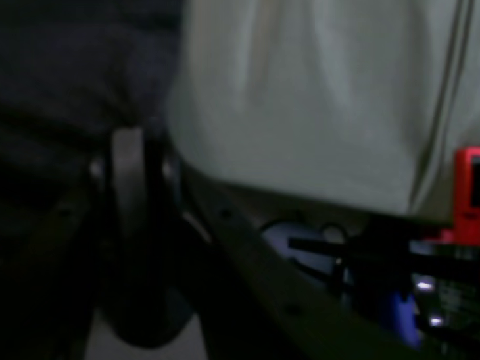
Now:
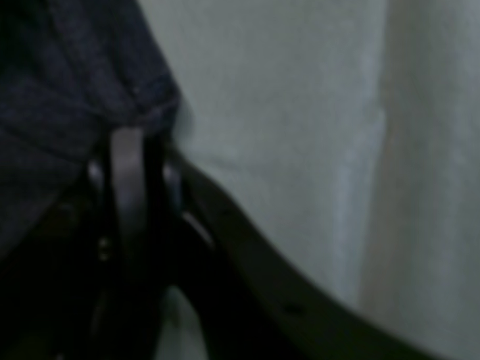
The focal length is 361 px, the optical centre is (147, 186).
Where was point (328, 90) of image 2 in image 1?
out of view
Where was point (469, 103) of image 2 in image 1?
out of view
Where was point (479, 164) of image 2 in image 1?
out of view
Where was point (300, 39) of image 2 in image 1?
out of view
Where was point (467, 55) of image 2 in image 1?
out of view
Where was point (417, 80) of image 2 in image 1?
out of view
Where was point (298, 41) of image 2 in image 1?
out of view
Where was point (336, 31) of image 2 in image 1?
out of view
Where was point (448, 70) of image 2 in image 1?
out of view
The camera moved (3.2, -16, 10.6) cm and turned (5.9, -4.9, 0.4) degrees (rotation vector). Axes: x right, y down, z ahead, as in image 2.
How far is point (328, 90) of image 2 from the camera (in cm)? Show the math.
Same point in image 1: out of view, so can't triangulate
Depth ~ 12.6 cm
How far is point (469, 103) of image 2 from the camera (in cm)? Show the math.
Same point in image 1: out of view, so can't triangulate
Depth ~ 12.2 cm
